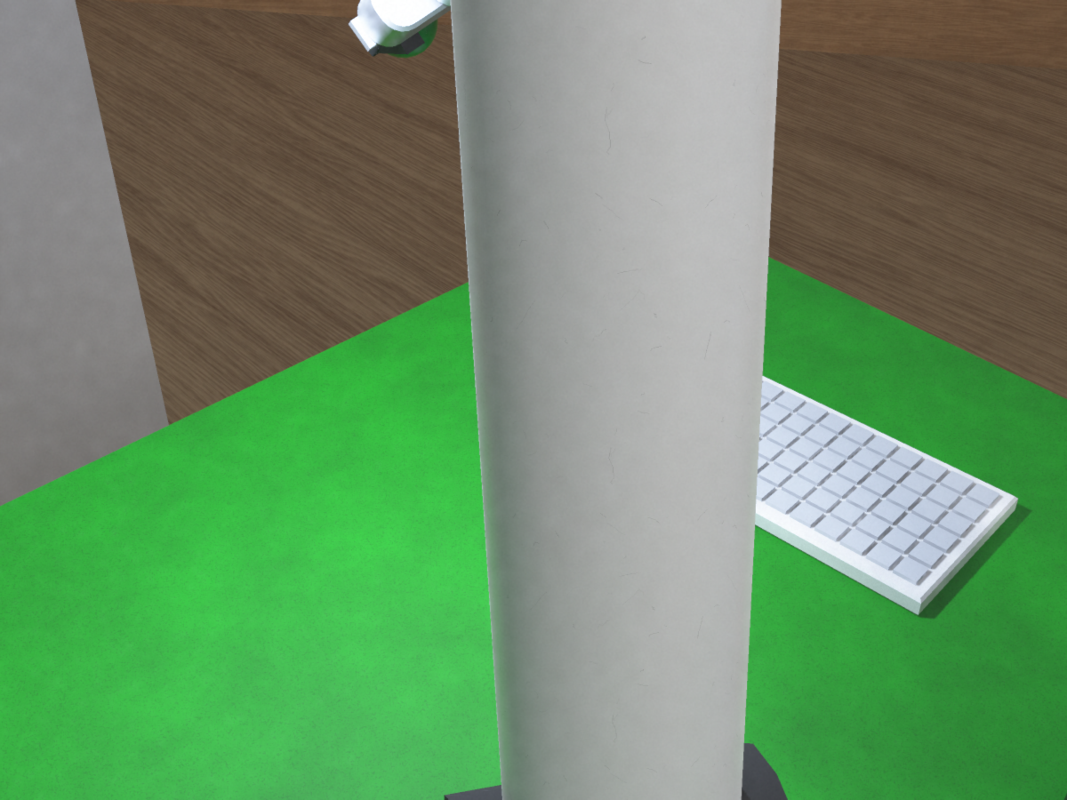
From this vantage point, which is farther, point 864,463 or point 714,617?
point 864,463

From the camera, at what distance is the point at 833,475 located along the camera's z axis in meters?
0.866

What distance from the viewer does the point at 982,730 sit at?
717 millimetres

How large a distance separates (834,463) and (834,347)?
168 mm

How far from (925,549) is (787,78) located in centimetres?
317.4

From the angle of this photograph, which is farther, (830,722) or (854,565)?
(854,565)

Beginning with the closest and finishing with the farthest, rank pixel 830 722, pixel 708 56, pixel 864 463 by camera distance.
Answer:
pixel 708 56 < pixel 830 722 < pixel 864 463

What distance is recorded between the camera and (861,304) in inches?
41.95

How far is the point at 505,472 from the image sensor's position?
13.11 inches

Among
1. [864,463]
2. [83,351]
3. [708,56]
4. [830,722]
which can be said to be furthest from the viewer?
[83,351]

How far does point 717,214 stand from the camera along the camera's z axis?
291 millimetres

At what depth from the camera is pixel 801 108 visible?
3.598 meters

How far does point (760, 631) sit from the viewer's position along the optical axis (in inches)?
30.55

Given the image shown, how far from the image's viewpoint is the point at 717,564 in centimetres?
33.8

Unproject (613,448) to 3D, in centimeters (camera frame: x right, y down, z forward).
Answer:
(1.9, 1.2, 31.1)

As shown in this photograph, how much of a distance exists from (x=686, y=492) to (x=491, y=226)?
83 mm

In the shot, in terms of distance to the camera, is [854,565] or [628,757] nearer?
[628,757]

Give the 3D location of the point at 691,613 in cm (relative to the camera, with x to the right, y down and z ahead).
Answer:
(4.2, 5.7, 34.0)

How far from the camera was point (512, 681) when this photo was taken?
366 millimetres

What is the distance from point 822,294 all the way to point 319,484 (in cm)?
46.0

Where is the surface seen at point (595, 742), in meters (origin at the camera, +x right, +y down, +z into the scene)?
(0.017, 0.095, 0.356)

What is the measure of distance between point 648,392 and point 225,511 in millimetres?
610

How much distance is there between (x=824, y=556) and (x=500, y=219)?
571 mm
